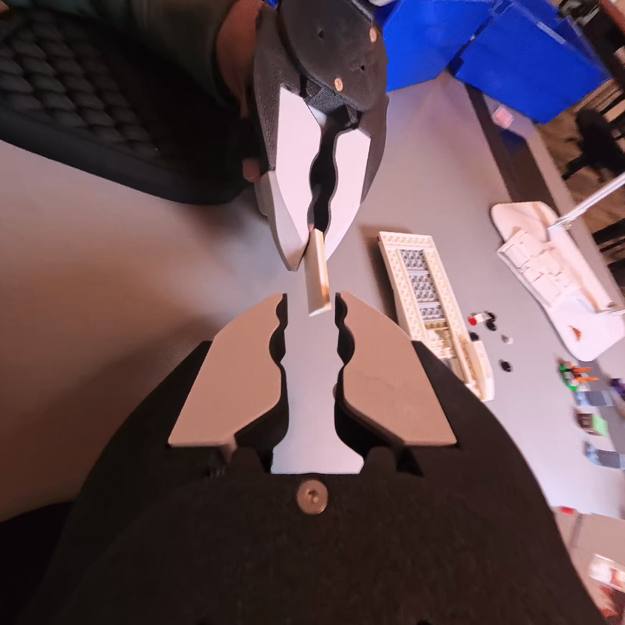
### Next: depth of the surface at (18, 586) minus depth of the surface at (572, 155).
-108.2 in

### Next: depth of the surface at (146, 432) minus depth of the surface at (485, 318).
-8.1 in

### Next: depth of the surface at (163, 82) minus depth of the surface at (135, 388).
2.3 in

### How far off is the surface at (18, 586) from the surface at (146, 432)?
4.0 in

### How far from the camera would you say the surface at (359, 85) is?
6.0 in

